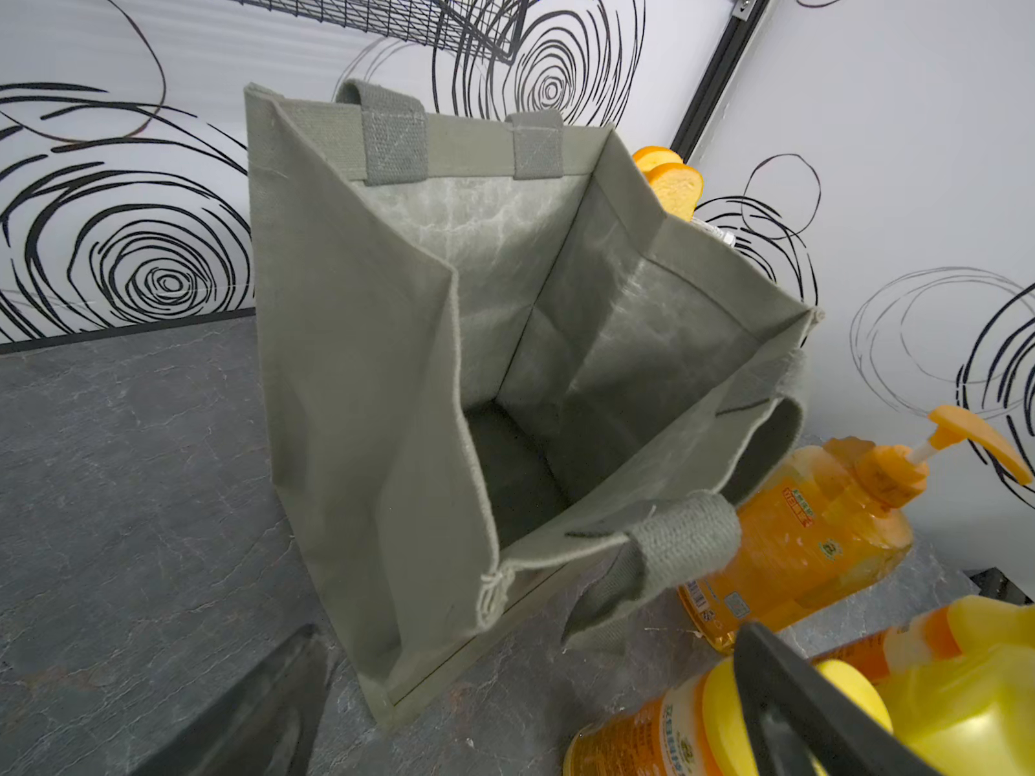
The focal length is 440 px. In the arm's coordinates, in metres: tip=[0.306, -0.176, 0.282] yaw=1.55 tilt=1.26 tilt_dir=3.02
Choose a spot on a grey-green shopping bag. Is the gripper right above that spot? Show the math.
Grey-green shopping bag: at (381, 336)
Going straight down, the gripper lands: below the image
Error right in the image: about -0.055 m
Error up in the image: about 0.111 m
Image right, in the arm's axes = (cos(yaw), sin(yaw)) = (cos(1.55), sin(1.55)) = (0.021, 1.000)
Image up, in the arm's axes = (-sin(yaw), cos(yaw)) = (-1.000, 0.021)
Move = error right * image right + error up * image up = -0.055 * (0.021, 1.000) + 0.111 * (-1.000, 0.021) = (-0.112, -0.053) m
New position = tip + move = (0.306, -0.176) + (-0.112, -0.053) = (0.194, -0.229) m
Length of the move = sqrt((-0.112)^2 + (-0.053)^2) = 0.124 m
Lined up (within 0.02 m)? 0.124 >= 0.02, so no
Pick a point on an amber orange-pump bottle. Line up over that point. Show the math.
Amber orange-pump bottle: at (806, 537)
Going straight down, the gripper lands: below the image
Error right in the image: about 0.244 m
Error up in the image: about 0.116 m
Image right, in the arm's axes = (cos(yaw), sin(yaw)) = (cos(1.55), sin(1.55)) = (0.021, 1.000)
Image up, in the arm's axes = (-sin(yaw), cos(yaw)) = (-1.000, 0.021)
Move = error right * image right + error up * image up = 0.244 * (0.021, 1.000) + 0.116 * (-1.000, 0.021) = (-0.111, 0.246) m
New position = tip + move = (0.306, -0.176) + (-0.111, 0.246) = (0.195, 0.070) m
Length of the move = sqrt((-0.111)^2 + 0.246^2) = 0.270 m
Already lined up (within 0.02 m)? 0.270 >= 0.02, so no
